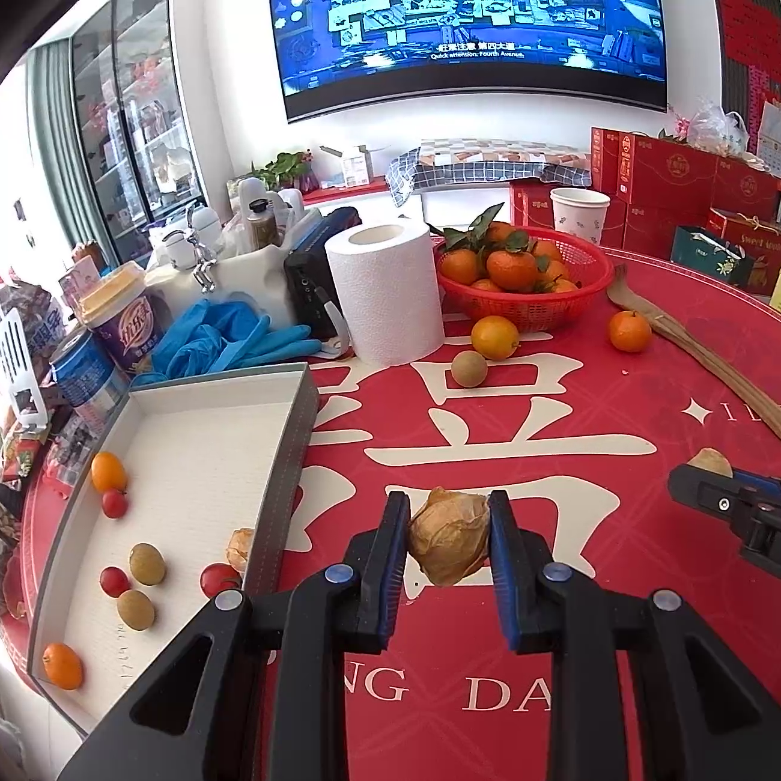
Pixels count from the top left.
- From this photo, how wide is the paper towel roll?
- approximately 7.4 cm
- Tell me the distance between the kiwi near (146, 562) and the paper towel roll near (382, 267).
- approximately 24.7 cm
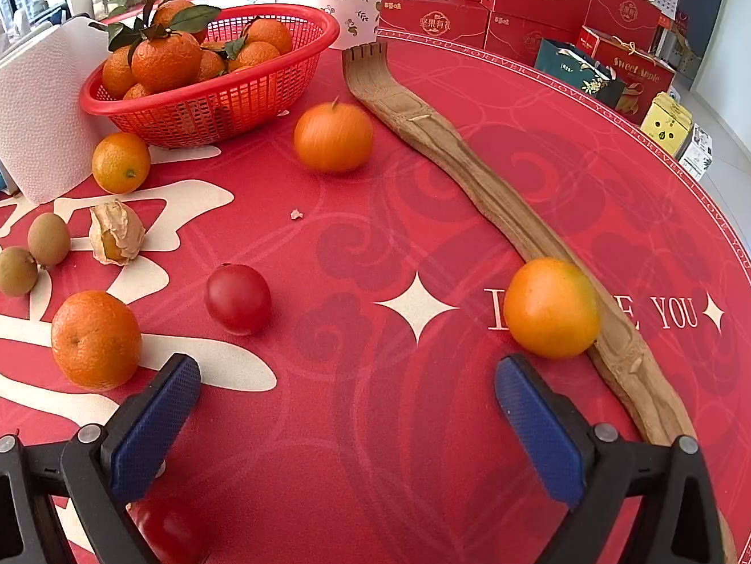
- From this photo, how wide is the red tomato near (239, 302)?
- approximately 2.5 cm
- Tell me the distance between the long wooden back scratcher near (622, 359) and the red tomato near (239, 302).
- approximately 14.8 cm
